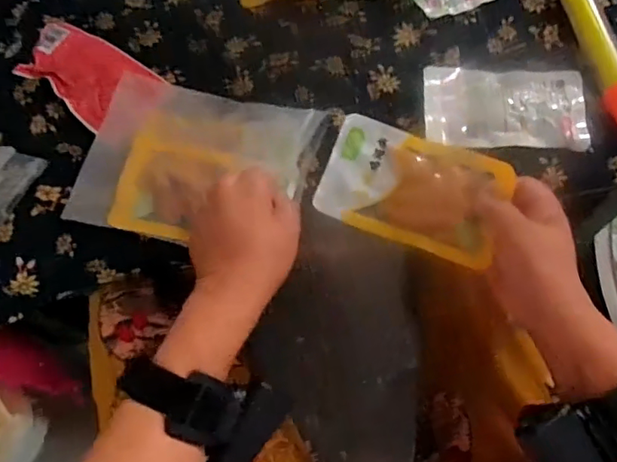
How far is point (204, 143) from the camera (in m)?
0.43
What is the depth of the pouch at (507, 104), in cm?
45.7
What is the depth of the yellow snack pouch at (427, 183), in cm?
40.0
